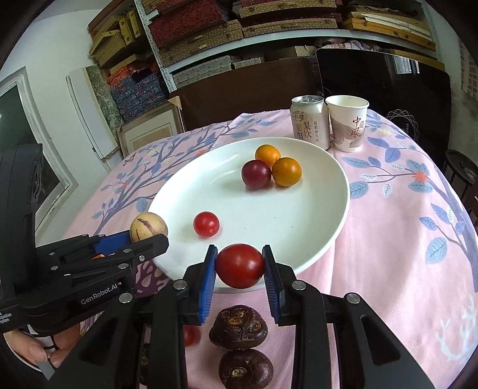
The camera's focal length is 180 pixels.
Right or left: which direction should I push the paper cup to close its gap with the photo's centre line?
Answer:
Left
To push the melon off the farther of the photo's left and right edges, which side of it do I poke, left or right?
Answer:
Left
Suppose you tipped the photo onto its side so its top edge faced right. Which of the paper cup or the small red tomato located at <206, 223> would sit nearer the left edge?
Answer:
The small red tomato
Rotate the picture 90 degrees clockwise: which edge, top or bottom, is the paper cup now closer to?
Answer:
Bottom
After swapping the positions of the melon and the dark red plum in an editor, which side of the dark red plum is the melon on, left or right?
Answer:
Right
